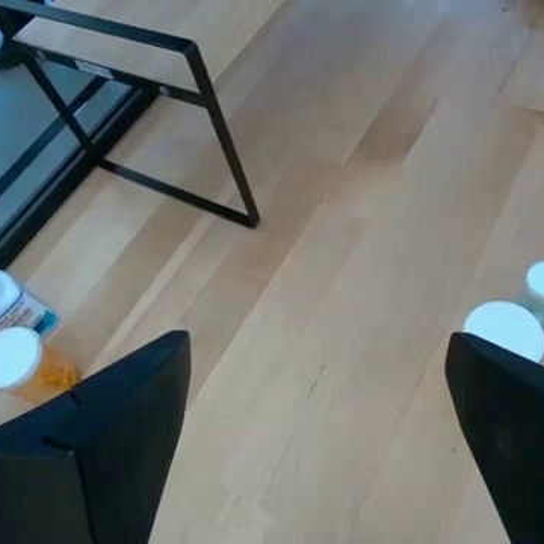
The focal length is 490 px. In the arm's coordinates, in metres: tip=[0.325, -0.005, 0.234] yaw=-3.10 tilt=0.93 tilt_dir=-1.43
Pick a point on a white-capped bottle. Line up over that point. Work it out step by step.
White-capped bottle: pixel (503, 328)
Where the gripper would land: (341, 513)
Offset right in the image ≈ 0.104 m
Offset up in the image ≈ 0.087 m
Image right, in the arm's axes = (cos(yaw), sin(yaw)) = (cos(-3.10), sin(-3.10)) = (-0.999, -0.042)
Image up, in the arm's axes = (-sin(yaw), cos(yaw)) = (0.042, -0.999)
Move = offset right * image right + offset up * image up = 0.104 * (-0.999, -0.042) + 0.087 * (0.042, -0.999) = (-0.100, -0.091) m
Target = tip + move = (0.325, -0.005) + (-0.100, -0.091) = (0.225, -0.096) m
Length of the move = sqrt((-0.100)^2 + (-0.091)^2) = 0.135 m
Lined up already (within 0.02 m)? 0.135 >= 0.02, so no
